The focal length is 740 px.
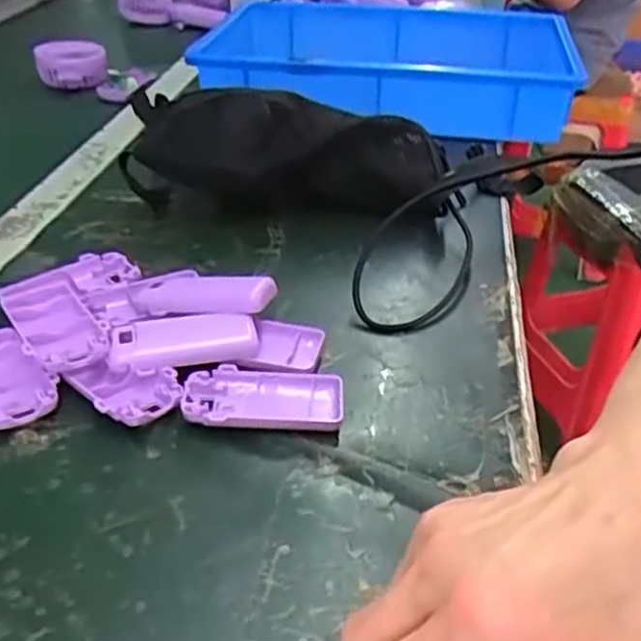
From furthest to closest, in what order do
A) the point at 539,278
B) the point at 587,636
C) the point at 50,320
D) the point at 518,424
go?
the point at 539,278 > the point at 50,320 > the point at 518,424 > the point at 587,636

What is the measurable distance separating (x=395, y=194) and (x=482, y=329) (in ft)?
0.618

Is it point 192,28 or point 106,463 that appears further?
point 192,28

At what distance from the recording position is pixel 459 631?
7.94 inches

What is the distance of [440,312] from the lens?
54.4 centimetres

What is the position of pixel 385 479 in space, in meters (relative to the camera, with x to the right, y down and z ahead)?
(0.036, 0.087, 0.398)

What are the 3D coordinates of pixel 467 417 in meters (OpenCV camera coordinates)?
(0.090, 0.059, 0.447)

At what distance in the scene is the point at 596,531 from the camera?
211mm

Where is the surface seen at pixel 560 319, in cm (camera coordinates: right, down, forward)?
(53.9, -0.2, 164.7)

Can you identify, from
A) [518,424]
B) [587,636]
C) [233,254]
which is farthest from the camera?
[233,254]

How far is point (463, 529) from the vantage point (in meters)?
0.228

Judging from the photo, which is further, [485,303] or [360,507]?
[485,303]

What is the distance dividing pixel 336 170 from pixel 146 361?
272mm

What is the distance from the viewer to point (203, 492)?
1.298 feet

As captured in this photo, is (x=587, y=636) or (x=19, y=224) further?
(x=19, y=224)

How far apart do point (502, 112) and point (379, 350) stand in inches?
16.84

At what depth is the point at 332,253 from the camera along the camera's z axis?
624 mm

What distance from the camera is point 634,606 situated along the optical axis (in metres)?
0.201

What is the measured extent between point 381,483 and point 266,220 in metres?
0.339

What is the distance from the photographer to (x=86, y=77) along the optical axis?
1040mm

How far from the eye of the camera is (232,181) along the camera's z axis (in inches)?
25.21

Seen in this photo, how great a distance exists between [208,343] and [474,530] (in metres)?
0.277

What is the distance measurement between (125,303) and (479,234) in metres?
0.348
